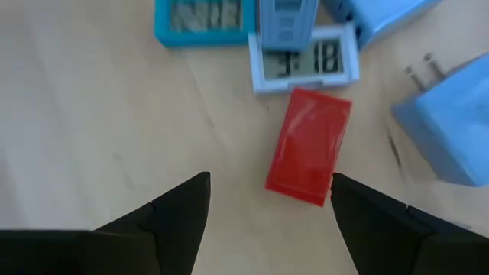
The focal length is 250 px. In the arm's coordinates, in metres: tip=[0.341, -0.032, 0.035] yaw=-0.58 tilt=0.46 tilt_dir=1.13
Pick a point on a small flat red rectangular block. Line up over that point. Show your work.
Small flat red rectangular block: pixel (309, 147)
Where the gripper would land: (268, 180)
Gap right in the image ≈ 0.022 m
Gap up in the image ≈ 0.017 m
Image right, in the arm's axes = (cos(yaw), sin(yaw)) = (cos(-0.58), sin(-0.58)) = (0.836, -0.548)
Image up, in the arm's axes = (-sin(yaw), cos(yaw)) = (0.548, 0.836)
Move = gap right × image right + gap up × image up = 0.022 × (0.836, -0.548) + 0.017 × (0.548, 0.836) = (0.028, 0.002) m
Target = tip + move = (0.341, -0.032) + (0.028, 0.002) = (0.369, -0.030) m
Distance to move = √(0.028² + 0.002²) = 0.028 m
Lined up before moving (within 0.02 m)? 0.028 ≥ 0.02, so no
